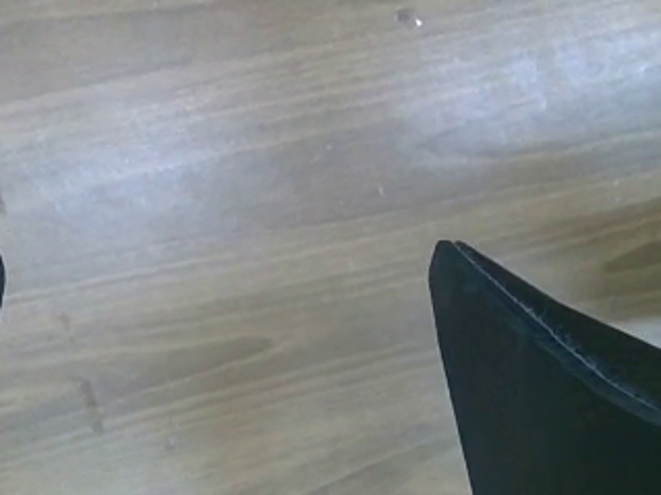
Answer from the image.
[request] If I'm looking through this camera, how far away is the surface at (415, 85)? Answer in a sentence.
[reply] The surface at (415, 85) appears at a camera distance of 354 millimetres.
[request] Depth of the surface at (270, 315) from the viewer? Answer in a sentence.
[reply] The surface at (270, 315) has a depth from the camera of 347 millimetres.
[request] Less than 200 millimetres from the camera: is that where the surface at (162, 409) is? (yes/no)
[reply] no
[request] What's the depth to the surface at (336, 166)? Answer in a sentence.
[reply] The depth at the surface at (336, 166) is 350 millimetres.
[request] Estimate the distance from the camera to the surface at (539, 230). Answer in a sentence.
[reply] The camera is separated from the surface at (539, 230) by 363 millimetres.
